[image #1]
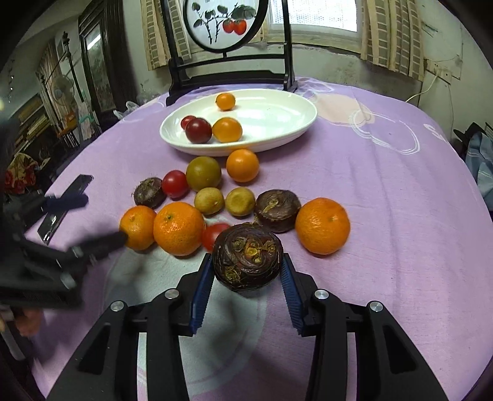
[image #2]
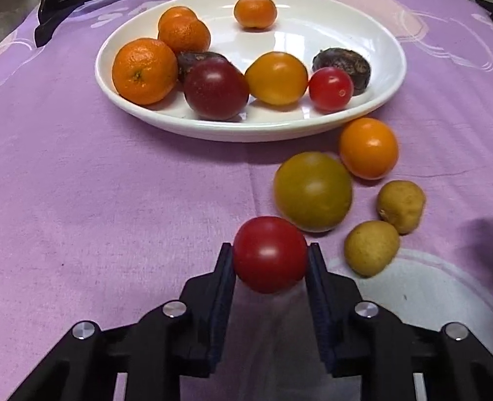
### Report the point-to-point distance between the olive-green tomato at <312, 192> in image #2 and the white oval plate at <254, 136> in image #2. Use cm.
About 4.6 cm

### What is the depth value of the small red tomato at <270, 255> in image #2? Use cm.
About 10.5 cm

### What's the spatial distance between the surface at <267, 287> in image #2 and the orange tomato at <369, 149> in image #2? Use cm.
About 9.3 cm

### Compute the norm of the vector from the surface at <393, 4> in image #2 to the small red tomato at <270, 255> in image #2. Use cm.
About 40.5 cm

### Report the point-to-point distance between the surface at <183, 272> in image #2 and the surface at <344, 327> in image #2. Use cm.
About 8.9 cm

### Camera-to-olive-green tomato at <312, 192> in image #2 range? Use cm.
About 13.1 cm

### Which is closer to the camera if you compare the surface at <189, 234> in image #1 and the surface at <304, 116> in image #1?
The surface at <189, 234> in image #1

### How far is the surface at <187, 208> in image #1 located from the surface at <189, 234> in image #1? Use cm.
About 2.2 cm

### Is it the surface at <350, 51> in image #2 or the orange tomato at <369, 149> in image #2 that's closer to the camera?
The orange tomato at <369, 149> in image #2

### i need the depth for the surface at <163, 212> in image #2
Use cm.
About 16.0 cm

